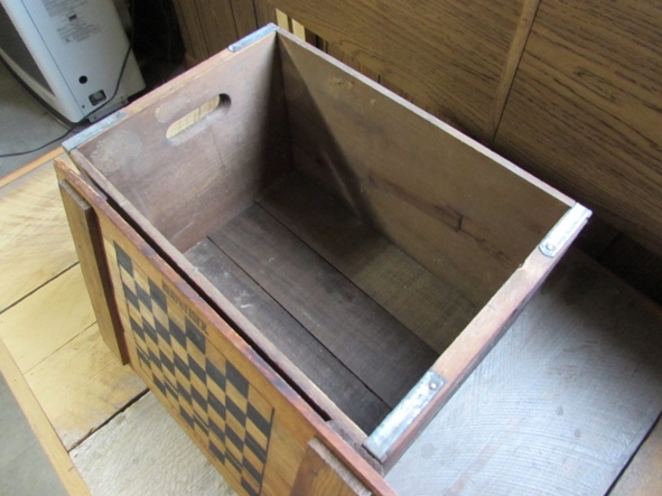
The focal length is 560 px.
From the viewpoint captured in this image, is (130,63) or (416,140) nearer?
(416,140)

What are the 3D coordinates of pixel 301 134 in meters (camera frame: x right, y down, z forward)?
(-0.05, -0.18, 0.92)

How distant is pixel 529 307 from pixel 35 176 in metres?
0.96

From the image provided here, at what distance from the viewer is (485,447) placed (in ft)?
2.25

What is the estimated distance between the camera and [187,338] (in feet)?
1.92

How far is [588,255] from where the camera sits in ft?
2.70

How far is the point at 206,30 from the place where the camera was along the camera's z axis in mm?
1243

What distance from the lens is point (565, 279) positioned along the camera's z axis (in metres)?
0.80

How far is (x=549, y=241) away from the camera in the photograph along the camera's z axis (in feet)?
1.86

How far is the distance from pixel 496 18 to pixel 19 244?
89cm

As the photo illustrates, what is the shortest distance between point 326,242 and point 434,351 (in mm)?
243

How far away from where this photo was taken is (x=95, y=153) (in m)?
0.69

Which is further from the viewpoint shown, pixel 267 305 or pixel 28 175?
pixel 28 175

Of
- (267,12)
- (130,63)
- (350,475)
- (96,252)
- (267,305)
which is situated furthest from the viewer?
(130,63)

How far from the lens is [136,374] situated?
0.88m

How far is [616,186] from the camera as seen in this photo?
2.17 ft

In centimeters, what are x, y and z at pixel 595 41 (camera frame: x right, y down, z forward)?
(27, -21, 58)

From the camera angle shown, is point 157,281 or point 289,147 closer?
point 157,281

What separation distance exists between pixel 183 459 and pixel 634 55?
2.47ft

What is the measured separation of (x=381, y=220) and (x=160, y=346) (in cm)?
38

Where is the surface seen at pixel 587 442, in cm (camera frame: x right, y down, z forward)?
(31, 24, 69)

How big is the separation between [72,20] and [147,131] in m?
0.56

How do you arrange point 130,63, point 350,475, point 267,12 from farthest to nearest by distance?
point 130,63
point 267,12
point 350,475
